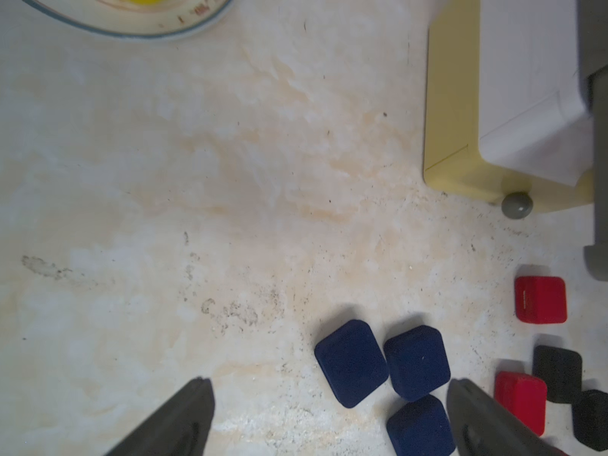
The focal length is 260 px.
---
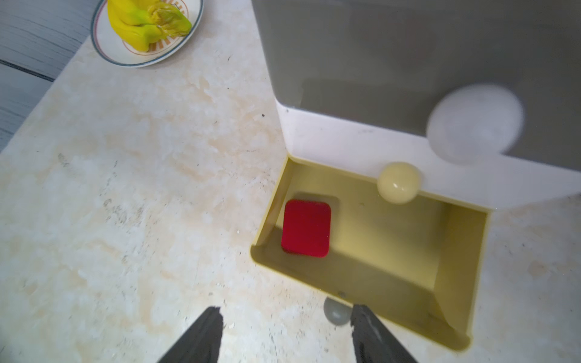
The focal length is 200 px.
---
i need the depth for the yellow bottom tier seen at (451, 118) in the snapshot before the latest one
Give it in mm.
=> 251 mm from the camera.
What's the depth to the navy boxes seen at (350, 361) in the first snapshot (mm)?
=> I'd estimate 217 mm.
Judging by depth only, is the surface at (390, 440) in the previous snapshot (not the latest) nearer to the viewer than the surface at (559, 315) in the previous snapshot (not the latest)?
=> yes
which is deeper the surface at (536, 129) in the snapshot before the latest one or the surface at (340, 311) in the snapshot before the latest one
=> The surface at (340, 311) in the snapshot before the latest one is the farther one.
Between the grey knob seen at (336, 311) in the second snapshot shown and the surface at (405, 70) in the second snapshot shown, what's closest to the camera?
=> The closer one is the surface at (405, 70) in the second snapshot shown.
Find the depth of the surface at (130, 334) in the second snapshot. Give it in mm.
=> Somewhere near 250 mm.
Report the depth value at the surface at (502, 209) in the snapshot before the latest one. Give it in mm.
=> 267 mm or so.
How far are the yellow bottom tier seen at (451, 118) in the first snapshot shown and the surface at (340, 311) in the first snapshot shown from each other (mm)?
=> About 211 mm, straight-line.
